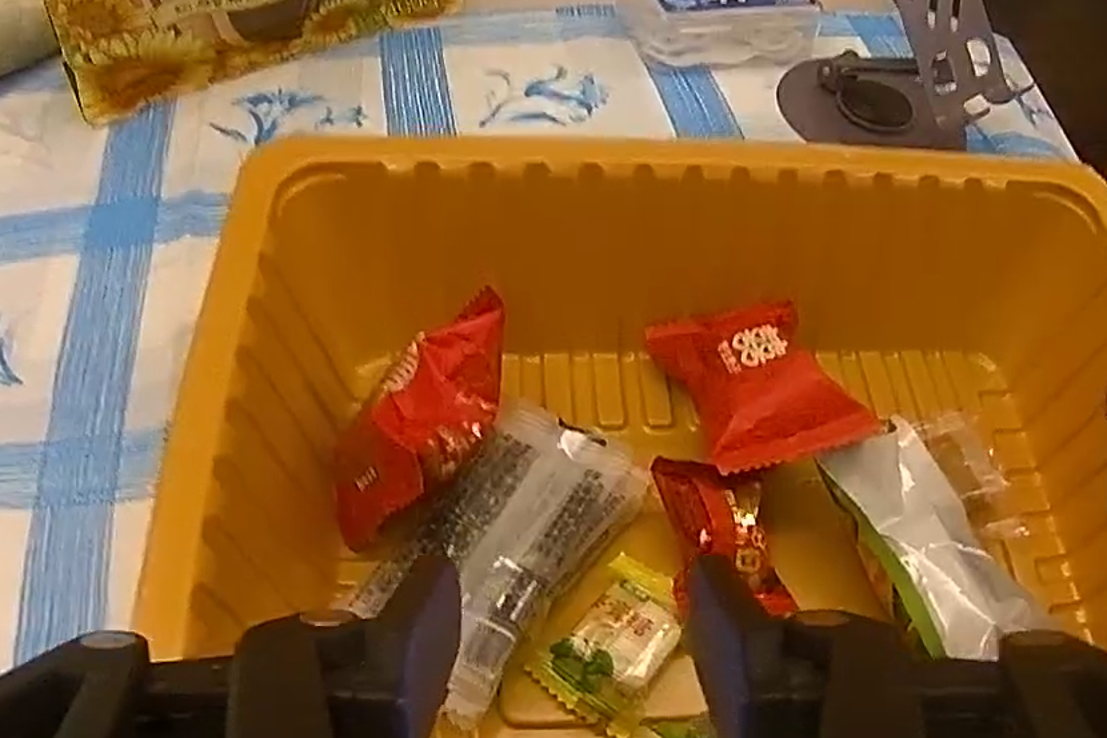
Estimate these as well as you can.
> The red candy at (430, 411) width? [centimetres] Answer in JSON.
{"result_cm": 3.0}
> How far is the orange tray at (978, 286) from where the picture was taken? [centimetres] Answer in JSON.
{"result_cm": 31.3}
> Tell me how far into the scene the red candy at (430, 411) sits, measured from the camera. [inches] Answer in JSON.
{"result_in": 10.0}
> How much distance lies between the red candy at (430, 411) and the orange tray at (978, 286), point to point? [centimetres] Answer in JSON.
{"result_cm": 18.4}
